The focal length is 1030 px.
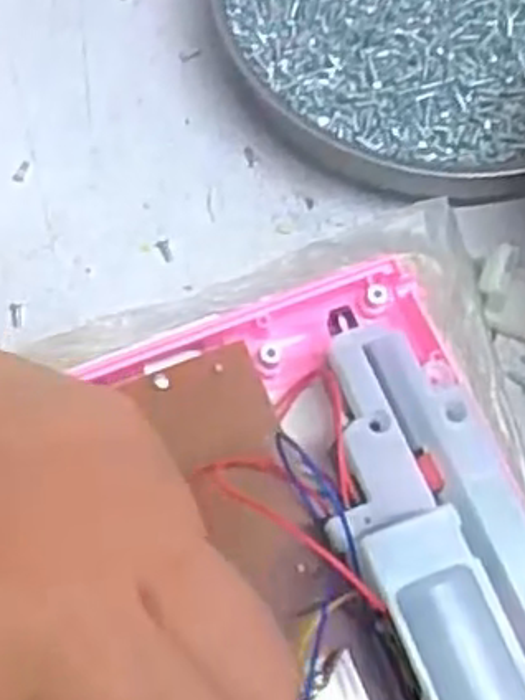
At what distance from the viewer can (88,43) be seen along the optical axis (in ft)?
0.999

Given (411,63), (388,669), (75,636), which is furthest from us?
(411,63)

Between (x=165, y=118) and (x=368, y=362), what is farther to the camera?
(x=165, y=118)

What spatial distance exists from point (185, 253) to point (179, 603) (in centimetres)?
13.7

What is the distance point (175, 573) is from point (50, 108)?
0.572 ft

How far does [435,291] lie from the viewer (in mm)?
247

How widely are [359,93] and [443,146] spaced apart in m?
0.028

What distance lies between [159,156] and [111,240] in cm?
3.0

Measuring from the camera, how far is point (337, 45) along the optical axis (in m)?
0.289

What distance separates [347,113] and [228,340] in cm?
8.3

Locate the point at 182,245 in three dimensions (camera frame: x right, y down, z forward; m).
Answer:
(-0.022, -0.029, 0.287)

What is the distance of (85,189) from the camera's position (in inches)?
11.54

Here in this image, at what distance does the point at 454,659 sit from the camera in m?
0.190

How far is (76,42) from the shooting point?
0.304m

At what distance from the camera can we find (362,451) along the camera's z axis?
21.7cm

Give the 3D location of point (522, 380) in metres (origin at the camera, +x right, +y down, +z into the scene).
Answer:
(0.068, 0.007, 0.276)

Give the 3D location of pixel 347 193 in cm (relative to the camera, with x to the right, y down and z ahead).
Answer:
(2.4, -4.4, 29.0)

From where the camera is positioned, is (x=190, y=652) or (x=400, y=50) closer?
(x=190, y=652)

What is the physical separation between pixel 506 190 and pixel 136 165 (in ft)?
0.345

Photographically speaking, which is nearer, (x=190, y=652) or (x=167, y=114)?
(x=190, y=652)

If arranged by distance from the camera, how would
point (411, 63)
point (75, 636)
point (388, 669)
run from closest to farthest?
point (75, 636), point (388, 669), point (411, 63)

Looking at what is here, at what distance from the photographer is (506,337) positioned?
0.277 meters

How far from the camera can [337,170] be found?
0.954ft
